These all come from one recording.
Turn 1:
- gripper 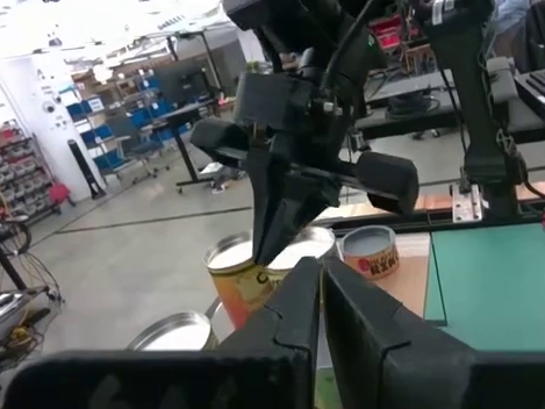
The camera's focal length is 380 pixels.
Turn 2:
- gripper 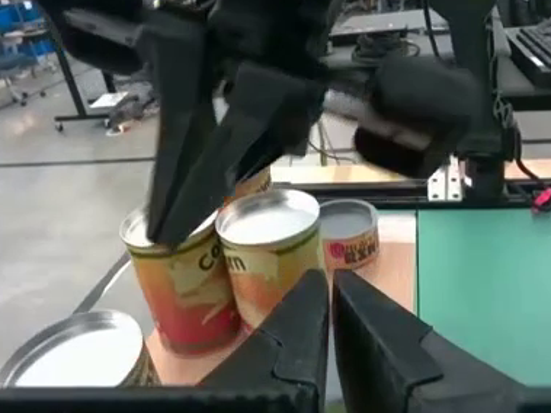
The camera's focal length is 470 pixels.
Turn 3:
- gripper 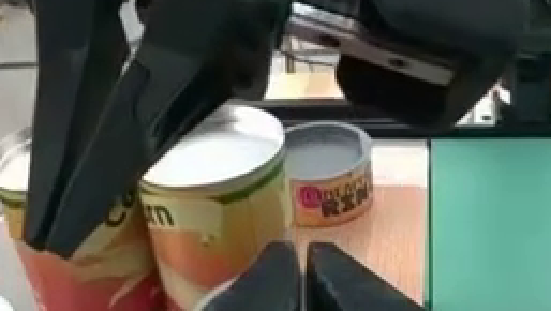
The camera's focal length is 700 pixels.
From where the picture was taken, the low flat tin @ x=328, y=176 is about 38 cm away.
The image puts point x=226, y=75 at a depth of 19 cm.
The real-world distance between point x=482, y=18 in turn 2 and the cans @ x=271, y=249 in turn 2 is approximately 38 cm.
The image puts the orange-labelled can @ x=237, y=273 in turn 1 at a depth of 34 cm.
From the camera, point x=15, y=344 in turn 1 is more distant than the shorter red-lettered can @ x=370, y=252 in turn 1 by 215 cm.
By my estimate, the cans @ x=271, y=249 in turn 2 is 28 cm from the camera.
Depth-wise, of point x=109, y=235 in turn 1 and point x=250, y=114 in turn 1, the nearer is point x=250, y=114 in turn 1.
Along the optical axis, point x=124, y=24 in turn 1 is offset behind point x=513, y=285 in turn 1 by 486 cm.
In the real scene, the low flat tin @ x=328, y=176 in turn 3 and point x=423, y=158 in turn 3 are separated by 9 cm, point to point.
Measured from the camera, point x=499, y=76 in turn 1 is 108 cm away.
